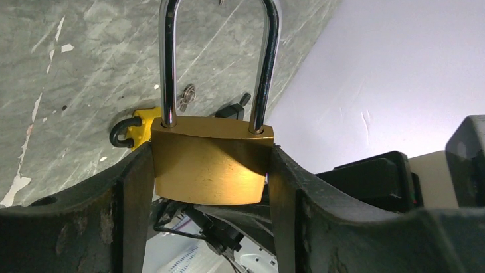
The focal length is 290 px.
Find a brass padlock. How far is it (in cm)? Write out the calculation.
Position in the image: (211, 151)
Edges: (160, 77), (270, 84)
Span in pixels = √((270 − 160)² + (84 − 77)²) = 110 px
True span ≈ 4.6 cm
Depth = focal length × true span / span in pixels = 290 × 4.6 / 110 = 12.1 cm
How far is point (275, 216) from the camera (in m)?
0.117
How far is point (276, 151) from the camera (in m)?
0.127
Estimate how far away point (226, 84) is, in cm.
43.7
